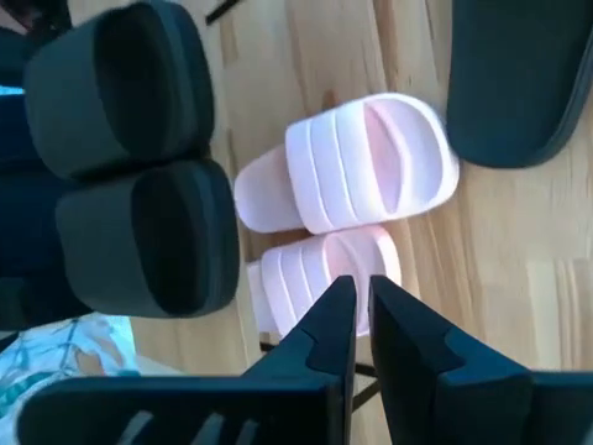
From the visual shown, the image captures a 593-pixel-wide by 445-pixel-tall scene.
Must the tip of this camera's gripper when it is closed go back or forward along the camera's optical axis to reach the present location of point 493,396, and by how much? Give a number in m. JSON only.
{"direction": "back", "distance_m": 0.067}

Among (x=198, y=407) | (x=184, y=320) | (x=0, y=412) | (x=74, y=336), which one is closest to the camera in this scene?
(x=198, y=407)

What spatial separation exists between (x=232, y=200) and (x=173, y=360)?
0.203m

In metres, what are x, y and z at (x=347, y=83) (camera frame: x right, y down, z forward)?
(0.046, -0.123, 0.352)

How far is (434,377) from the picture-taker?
0.188 ft

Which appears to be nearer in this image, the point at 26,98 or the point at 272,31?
the point at 26,98

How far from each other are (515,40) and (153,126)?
227mm

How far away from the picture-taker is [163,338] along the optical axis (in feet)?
1.199

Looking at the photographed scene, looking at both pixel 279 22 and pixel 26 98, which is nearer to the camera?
pixel 26 98

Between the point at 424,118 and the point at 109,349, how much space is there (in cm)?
217.2

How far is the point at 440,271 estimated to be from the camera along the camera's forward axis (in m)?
0.316

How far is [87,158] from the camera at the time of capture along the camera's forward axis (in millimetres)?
256

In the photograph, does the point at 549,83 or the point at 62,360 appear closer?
the point at 549,83

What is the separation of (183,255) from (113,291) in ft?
0.173

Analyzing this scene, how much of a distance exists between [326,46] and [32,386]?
208.7cm

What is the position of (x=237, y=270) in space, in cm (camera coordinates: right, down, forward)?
(-3.4, 2.8, 24.1)

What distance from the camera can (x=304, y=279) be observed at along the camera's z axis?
35.1 centimetres

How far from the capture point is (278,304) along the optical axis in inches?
14.66

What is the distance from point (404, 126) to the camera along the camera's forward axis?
29.5 cm

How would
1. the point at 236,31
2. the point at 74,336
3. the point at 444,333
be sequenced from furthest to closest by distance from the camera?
1. the point at 74,336
2. the point at 236,31
3. the point at 444,333

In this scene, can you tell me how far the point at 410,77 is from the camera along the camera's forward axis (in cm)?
30.8

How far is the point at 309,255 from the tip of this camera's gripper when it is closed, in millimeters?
241

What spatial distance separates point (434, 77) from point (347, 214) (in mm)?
122

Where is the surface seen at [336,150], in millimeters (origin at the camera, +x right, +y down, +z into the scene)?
(31, -55, 304)

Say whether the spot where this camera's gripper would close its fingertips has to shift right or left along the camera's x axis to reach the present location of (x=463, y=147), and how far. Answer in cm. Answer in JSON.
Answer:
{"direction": "right", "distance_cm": 9.8}

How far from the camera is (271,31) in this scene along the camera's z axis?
0.410 metres

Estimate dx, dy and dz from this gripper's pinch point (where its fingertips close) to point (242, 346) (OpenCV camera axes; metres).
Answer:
(-0.055, 0.066, 0.168)
